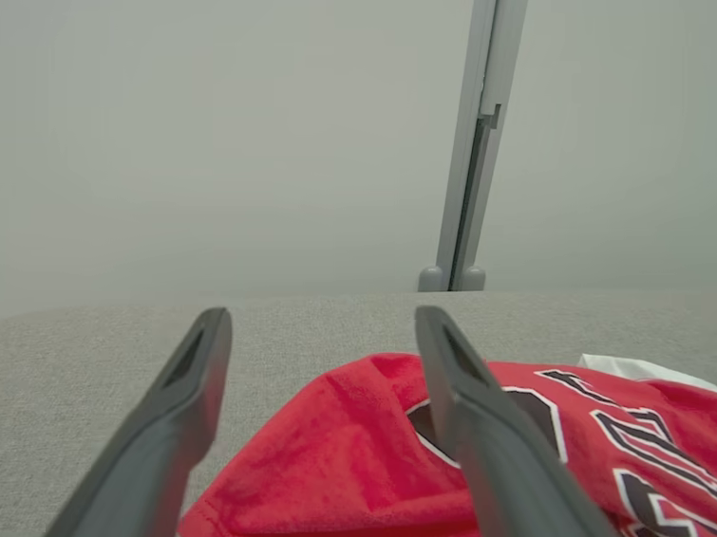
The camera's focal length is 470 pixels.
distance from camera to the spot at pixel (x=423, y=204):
76 cm
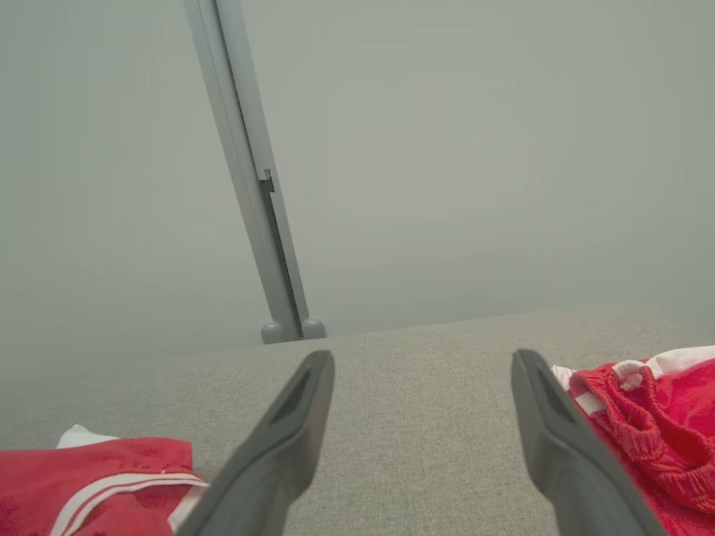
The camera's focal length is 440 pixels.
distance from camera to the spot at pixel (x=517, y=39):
64 cm
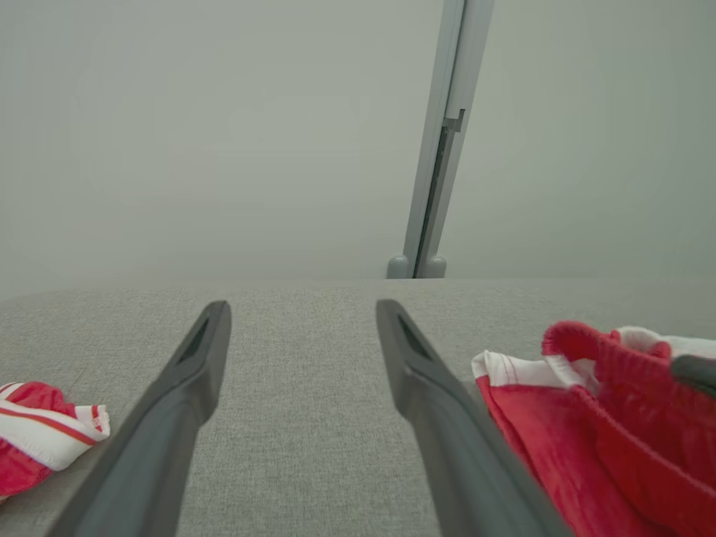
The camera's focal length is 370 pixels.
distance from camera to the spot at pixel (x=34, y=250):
61 cm
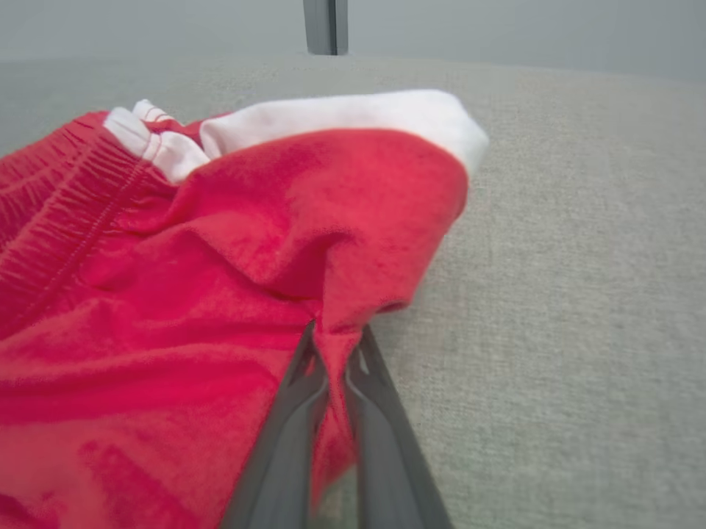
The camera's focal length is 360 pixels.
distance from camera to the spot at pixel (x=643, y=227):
16 cm
